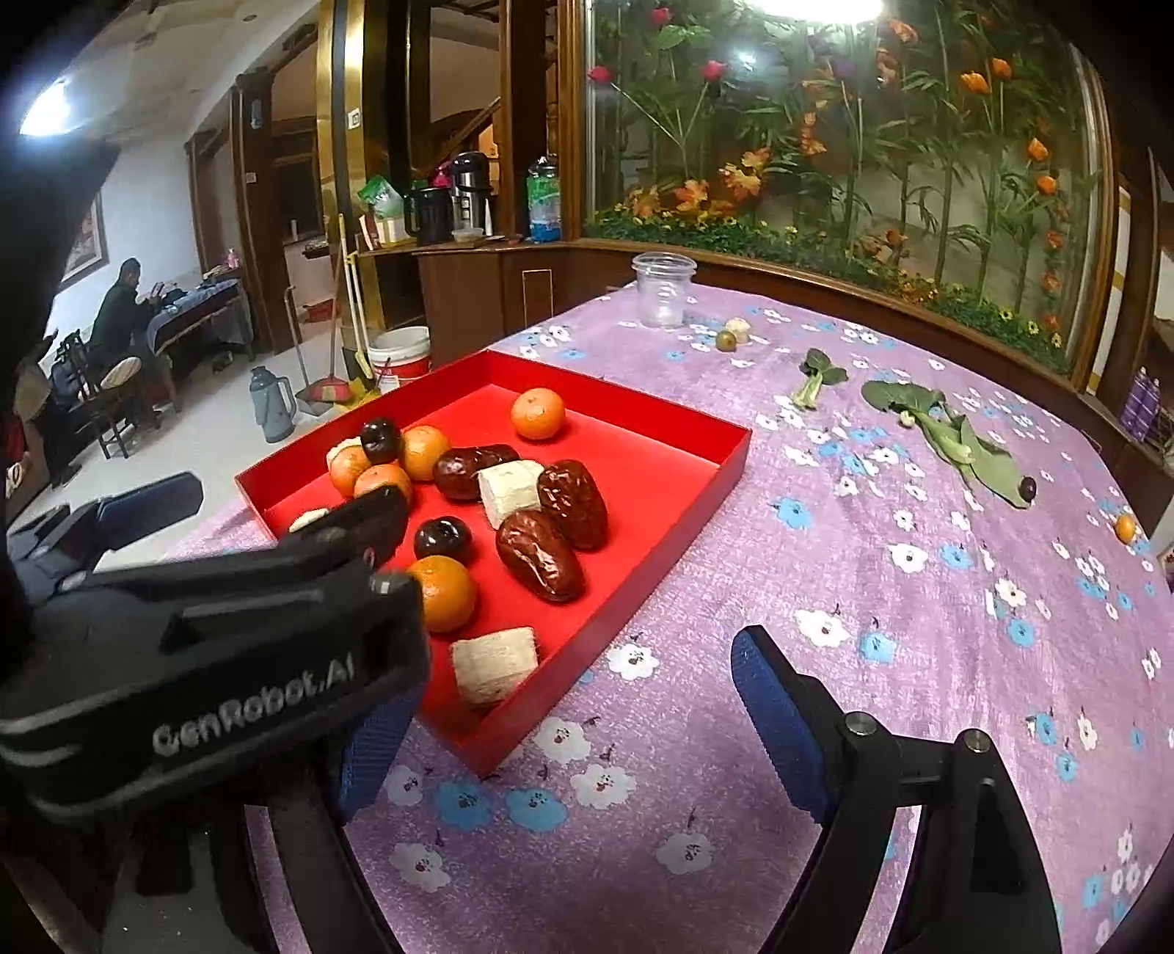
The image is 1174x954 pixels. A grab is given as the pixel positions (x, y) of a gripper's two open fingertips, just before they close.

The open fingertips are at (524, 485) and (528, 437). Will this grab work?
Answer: No

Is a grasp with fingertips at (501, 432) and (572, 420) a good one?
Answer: Yes

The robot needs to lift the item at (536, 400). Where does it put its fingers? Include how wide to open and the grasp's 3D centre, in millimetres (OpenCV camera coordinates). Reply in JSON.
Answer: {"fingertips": [[500, 429], [577, 429]], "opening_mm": 54, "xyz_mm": [-29, -54, 309]}

